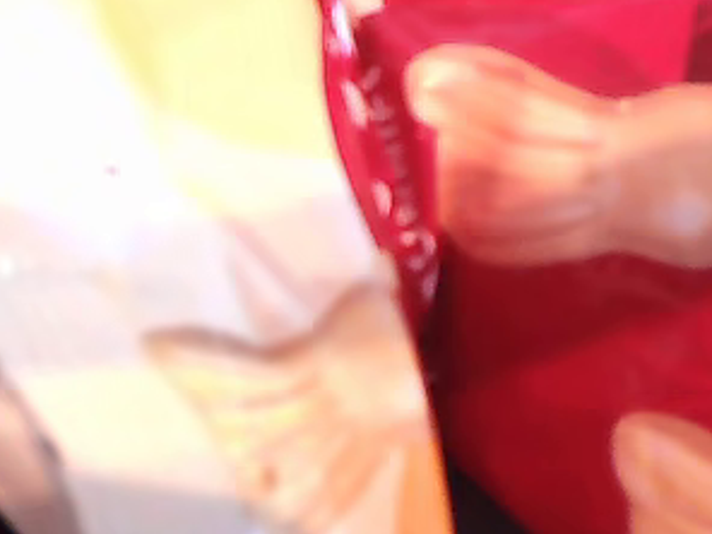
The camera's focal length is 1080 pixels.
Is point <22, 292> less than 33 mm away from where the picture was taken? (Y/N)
N
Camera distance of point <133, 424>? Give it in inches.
3.0 in
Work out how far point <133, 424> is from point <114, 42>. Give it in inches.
1.2 in
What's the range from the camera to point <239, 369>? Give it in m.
0.079 m
